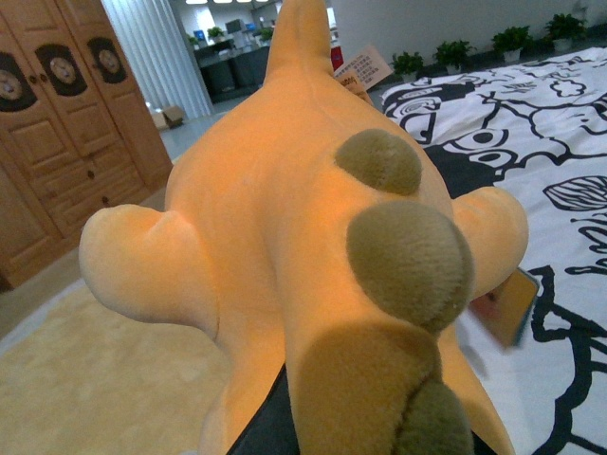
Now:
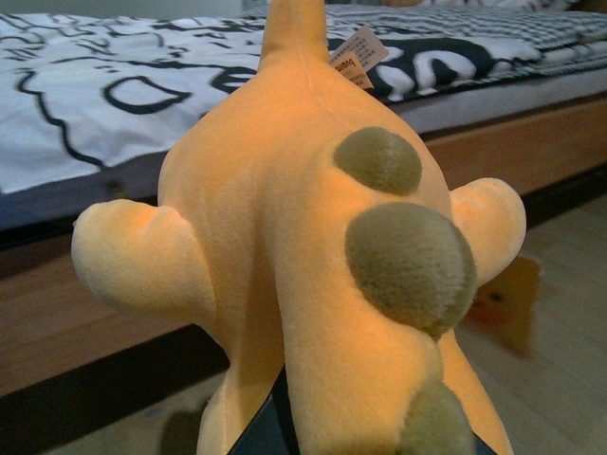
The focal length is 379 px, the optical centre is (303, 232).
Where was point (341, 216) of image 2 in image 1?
moved
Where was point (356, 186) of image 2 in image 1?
moved
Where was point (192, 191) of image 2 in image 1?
moved
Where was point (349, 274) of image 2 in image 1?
moved
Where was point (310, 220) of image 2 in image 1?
moved
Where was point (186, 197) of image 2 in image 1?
moved
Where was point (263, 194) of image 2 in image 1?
moved
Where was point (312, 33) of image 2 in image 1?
moved
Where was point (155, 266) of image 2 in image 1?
moved
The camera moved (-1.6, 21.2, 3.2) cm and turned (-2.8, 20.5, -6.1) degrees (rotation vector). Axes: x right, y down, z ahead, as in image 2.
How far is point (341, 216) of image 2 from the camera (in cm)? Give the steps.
Match in image 1: it moved, so can't triangulate
Depth ≈ 6.3 cm
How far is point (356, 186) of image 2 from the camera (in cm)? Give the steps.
Match in image 1: it moved, so can't triangulate
Depth ≈ 6.6 cm
